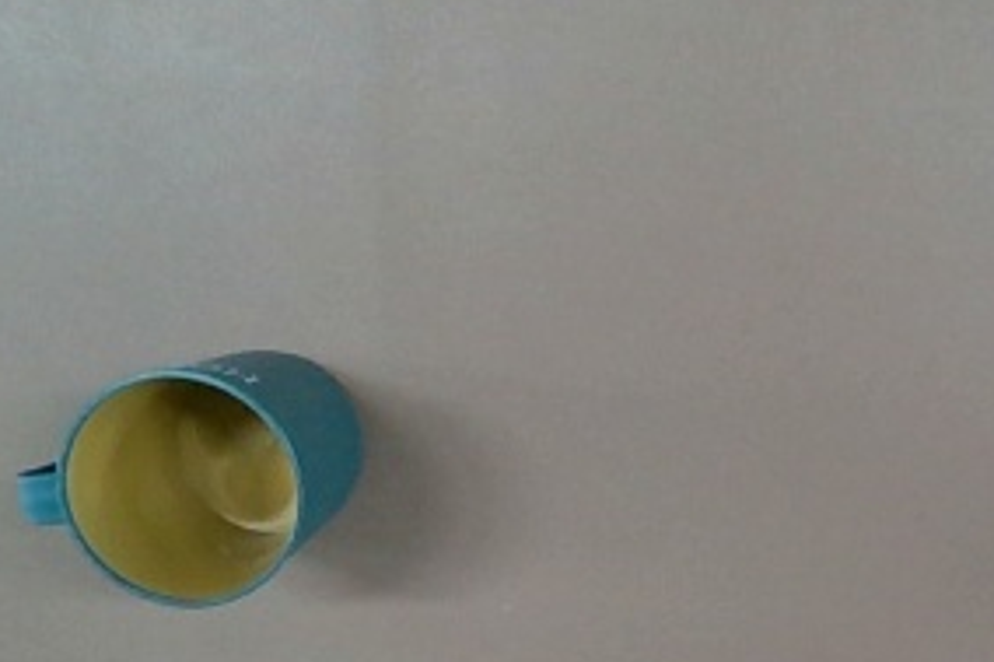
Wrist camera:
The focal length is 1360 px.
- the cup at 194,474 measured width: 11.2 cm
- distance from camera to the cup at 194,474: 54.4 cm
